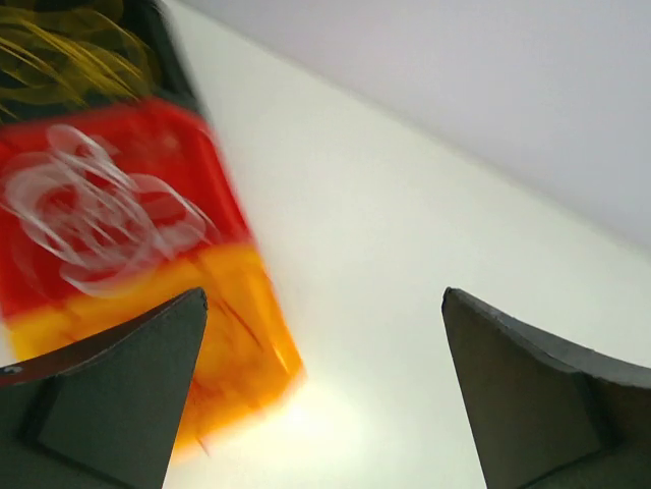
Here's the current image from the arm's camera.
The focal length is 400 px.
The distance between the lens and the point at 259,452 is 36 centimeters.
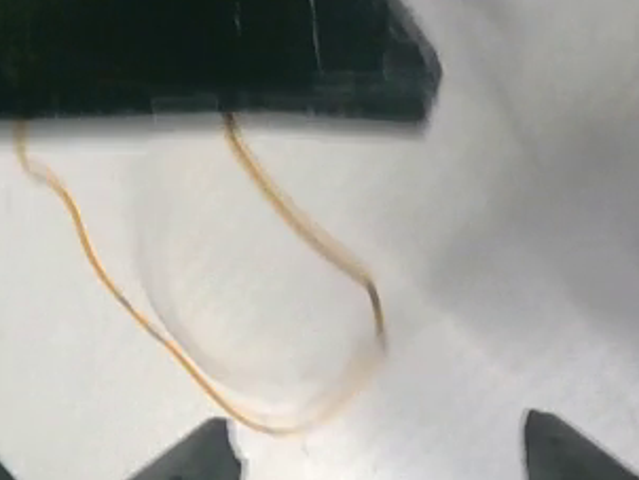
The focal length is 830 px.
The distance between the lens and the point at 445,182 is 18 centimeters.
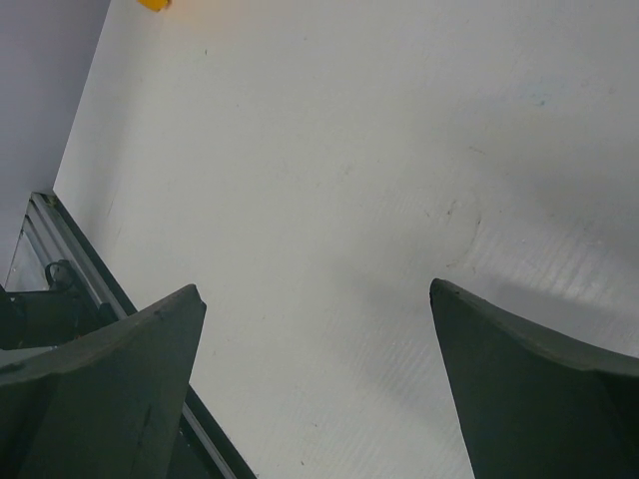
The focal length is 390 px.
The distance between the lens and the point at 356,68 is 27 centimeters.
